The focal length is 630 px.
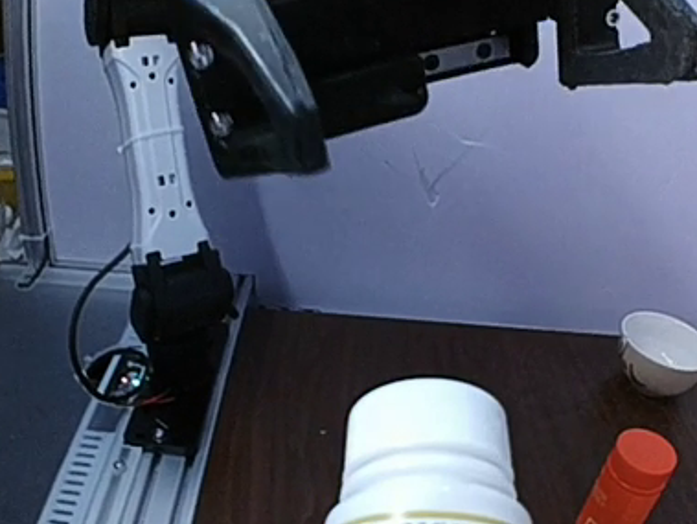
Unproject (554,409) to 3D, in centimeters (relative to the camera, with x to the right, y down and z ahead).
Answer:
(21.7, 15.5, 62.1)

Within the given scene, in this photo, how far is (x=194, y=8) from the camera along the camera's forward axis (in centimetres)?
13.5

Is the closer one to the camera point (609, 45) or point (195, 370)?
point (609, 45)

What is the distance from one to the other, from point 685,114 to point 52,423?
0.79 metres

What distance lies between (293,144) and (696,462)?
62.0 cm

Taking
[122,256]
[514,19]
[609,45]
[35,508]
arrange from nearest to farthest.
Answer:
[609,45] < [514,19] < [35,508] < [122,256]

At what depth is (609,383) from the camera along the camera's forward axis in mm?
669

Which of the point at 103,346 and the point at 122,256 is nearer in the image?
the point at 103,346

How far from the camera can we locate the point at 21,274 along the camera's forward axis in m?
0.75

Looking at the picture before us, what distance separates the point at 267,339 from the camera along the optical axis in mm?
690

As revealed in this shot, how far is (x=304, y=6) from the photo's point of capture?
0.590 feet

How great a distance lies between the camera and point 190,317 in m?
0.52

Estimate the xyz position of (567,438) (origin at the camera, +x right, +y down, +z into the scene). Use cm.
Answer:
(21.9, 17.7, 58.4)

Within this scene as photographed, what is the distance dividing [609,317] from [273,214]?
19.06 inches

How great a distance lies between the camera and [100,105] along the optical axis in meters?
0.69

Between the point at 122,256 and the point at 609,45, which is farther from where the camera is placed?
the point at 122,256

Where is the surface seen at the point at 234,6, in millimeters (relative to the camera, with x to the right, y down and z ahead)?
(-26, -56, 129)

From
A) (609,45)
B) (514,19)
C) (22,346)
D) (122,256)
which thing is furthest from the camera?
(122,256)

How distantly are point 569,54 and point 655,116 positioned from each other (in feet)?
1.97

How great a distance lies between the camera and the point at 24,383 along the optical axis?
576 millimetres

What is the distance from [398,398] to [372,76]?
11.9cm

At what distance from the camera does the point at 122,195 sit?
0.74m

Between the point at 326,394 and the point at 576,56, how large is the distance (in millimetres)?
490
